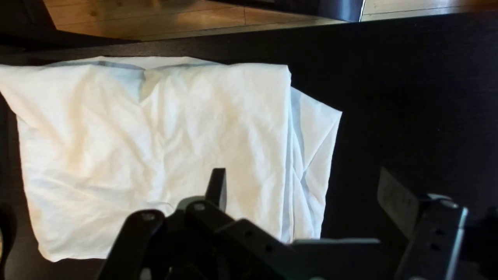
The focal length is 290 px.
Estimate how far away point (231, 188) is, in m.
0.35
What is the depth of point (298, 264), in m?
0.07
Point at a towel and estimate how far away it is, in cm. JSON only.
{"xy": [156, 155], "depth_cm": 35.0}
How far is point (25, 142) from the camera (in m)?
0.36
